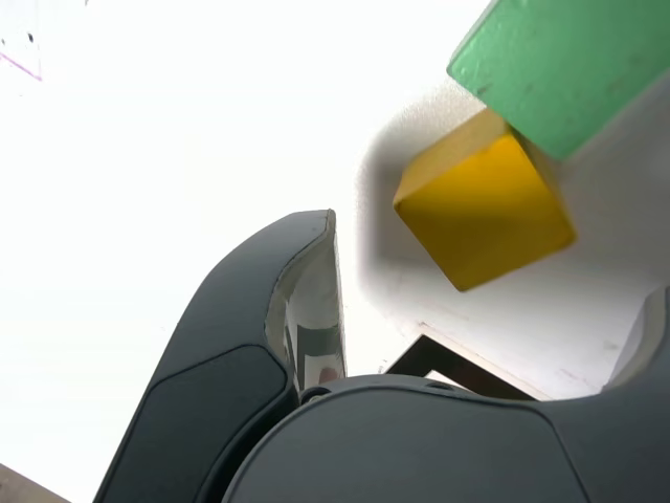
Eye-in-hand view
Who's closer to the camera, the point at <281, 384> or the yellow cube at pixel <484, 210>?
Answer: point at <281, 384>
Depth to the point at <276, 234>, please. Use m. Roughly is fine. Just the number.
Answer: 0.11
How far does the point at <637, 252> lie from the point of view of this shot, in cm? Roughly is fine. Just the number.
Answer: 15
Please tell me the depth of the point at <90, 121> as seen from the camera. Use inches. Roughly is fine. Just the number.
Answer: 8
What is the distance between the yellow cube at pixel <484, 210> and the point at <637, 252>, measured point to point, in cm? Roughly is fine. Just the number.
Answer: 8
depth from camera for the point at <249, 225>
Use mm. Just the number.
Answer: 201
